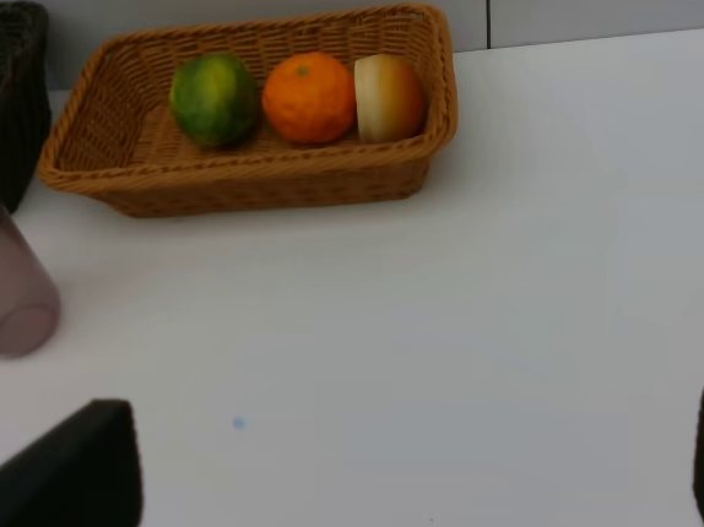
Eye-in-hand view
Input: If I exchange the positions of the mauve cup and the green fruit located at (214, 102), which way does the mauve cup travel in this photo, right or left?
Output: right
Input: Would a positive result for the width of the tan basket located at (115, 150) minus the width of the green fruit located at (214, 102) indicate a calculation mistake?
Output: no
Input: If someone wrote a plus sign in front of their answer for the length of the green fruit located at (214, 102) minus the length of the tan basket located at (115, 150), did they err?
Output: yes
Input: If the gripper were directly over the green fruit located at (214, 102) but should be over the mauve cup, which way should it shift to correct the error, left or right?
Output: left
